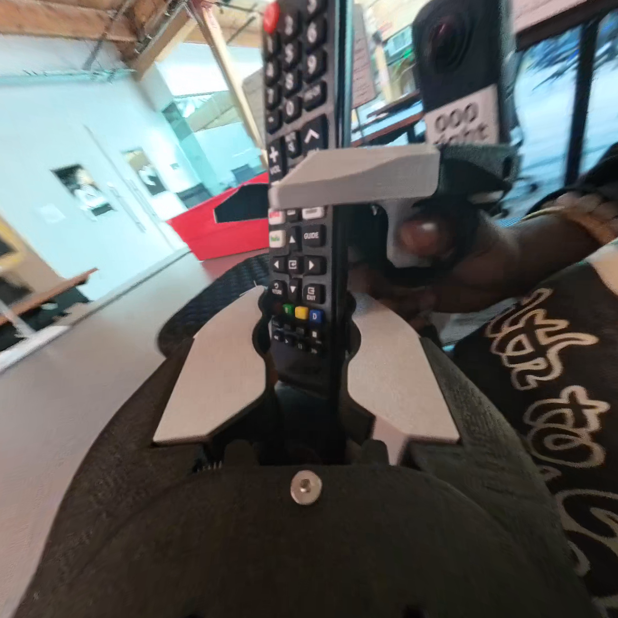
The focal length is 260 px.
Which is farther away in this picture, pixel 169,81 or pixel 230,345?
Pixel 169,81.
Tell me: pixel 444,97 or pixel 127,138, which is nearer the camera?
Pixel 444,97.
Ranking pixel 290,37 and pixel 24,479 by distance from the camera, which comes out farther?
Pixel 24,479.
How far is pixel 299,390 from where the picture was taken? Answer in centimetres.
About 12.2 centimetres.
